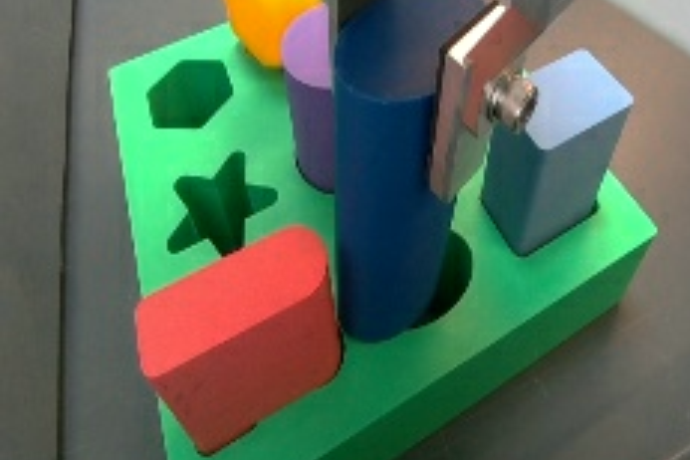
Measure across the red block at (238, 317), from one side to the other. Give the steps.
Actual span ~ 5.3 cm
Edge pixels: (213, 267), (281, 404)
Span in pixels = sqrt((281 - 213)**2 + (404 - 267)**2) = 153 px
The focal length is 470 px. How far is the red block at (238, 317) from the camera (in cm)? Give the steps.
Depth = focal length * actual span / span in pixels = 470 * 5.3 / 153 = 16.3 cm
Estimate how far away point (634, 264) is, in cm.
23.3
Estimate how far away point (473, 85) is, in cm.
11.1
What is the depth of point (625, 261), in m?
0.223
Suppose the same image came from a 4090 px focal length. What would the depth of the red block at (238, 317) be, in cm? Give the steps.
Depth = focal length * actual span / span in pixels = 4090 * 5.3 / 153 = 141.7 cm
